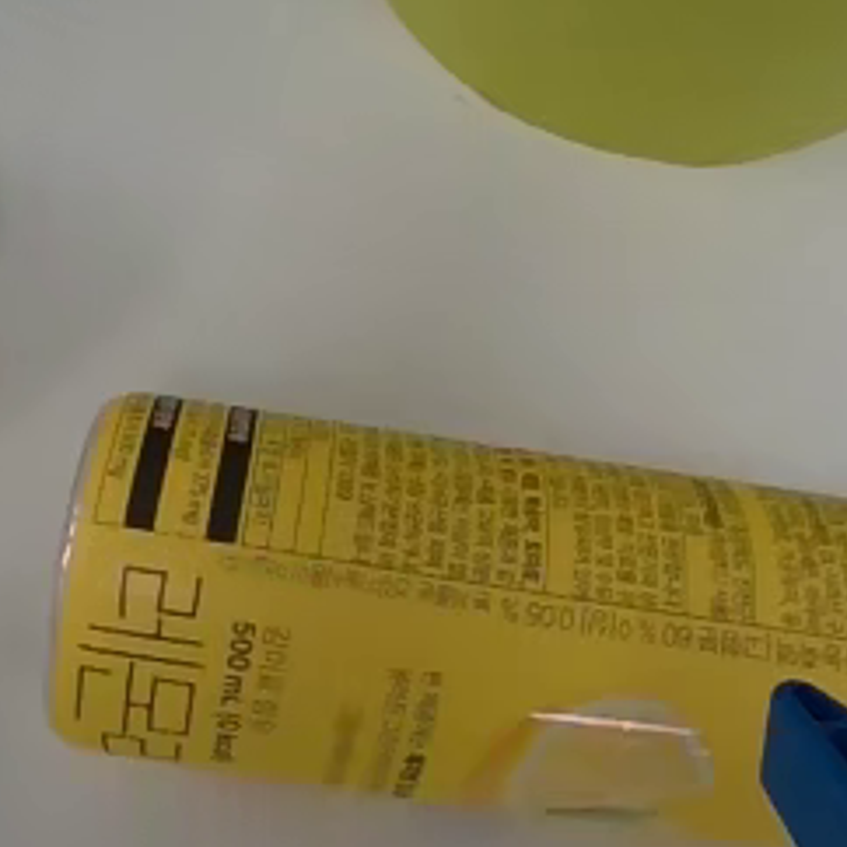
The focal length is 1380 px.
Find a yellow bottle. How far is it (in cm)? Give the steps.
Position in the image: (547, 617)
Edge pixels: (562, 813), (615, 467)
Apparent size = √((615 - 562)² + (813 - 467)²) = 350 px
Real size ≈ 5.8 cm
Depth = focal length · real size / apparent size = 1380 · 5.8 / 350 = 22.9 cm
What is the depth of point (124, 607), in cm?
21.5
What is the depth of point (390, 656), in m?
0.215
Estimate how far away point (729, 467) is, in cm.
29.9
